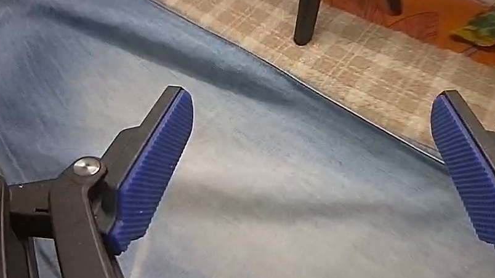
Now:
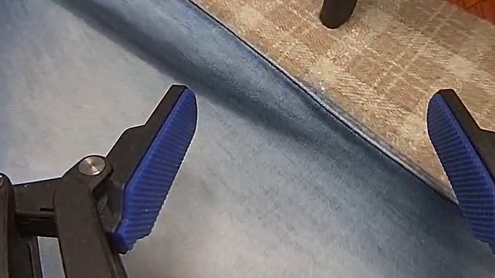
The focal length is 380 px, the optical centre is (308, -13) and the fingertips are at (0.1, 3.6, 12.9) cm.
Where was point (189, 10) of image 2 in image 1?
[215, 39]
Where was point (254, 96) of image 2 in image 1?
[260, 83]
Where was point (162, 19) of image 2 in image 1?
[200, 46]
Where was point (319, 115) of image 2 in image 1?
[298, 88]
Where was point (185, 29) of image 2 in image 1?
[215, 50]
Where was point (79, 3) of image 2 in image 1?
[134, 43]
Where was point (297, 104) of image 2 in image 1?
[284, 83]
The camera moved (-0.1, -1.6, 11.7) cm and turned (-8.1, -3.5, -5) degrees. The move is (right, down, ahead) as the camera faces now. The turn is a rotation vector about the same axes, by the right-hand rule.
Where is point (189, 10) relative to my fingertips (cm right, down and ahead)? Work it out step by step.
Match in image 1: (215, 39)
Lens distortion: small
Corrected for the turn = (215, 39) rotated by (8.1, 3.5, 5) degrees = (238, -22)
Parallax in x = 238 - 189 = 49 px
Pixels from centre = 238 - 308 = -70 px
Depth = (focal length · move right - pixels from centre · move ahead) / parallax = (380 · (-0.1) - (-70) · 11.7) / 49 = (-38 - (-819)) / 49 = 781 / 49 = 15.9 cm
Right of the camera ≈ -5.2 cm
Down from the camera ≈ 1.0 cm
Offset = (right, down, depth) - fingertips = (-5.2, 1.0, 15.9) - (0.1, 3.6, 12.9) = (-5.3, -2.6, 3.0) cm
Between the fingers? no
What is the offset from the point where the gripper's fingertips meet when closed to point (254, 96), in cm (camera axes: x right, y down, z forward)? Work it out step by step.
Match in image 1: (260, 83)
Lens distortion: small
Corrected for the turn = (260, 83) rotated by (8.1, 3.5, 5) degrees = (279, 24)
Parallax in y = 24 - 96 = -72 px
Pixels from centre = 24 - (-13) = 37 px
Depth = (focal length · move down - pixels from centre · move ahead) / parallax = (380 · (-1.6) - 37 · 11.7) / (-72) = (-608 - 432.9) / (-72) = -1040.9 / (-72) = 14.5 cm
Right of the camera ≈ -2.1 cm
Down from the camera ≈ 4.3 cm
Offset = (right, down, depth) - fingertips = (-2.1, 4.3, 14.5) - (0.1, 3.6, 12.9) = (-2.2, 0.7, 1.6) cm
Between the fingers? maybe
